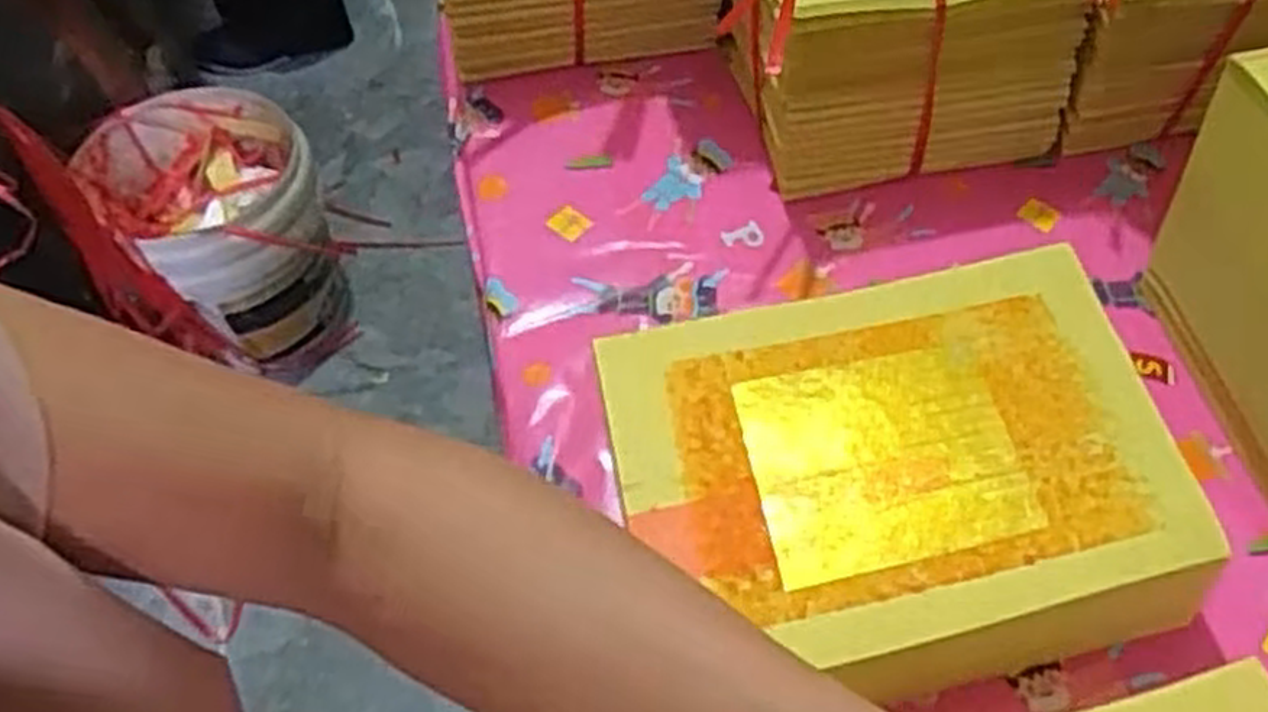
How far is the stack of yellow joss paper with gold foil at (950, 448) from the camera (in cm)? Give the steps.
Endpoints: (627, 528), (1162, 416)
True size ≈ 23.4 cm
Size in the image = √((1162 − 627)² + (528 − 416)²) = 547 px
Focal length ≈ 1100 px
Distance = focal length × true size / size in the image = 1100 × 23.4 / 547 = 47.1 cm
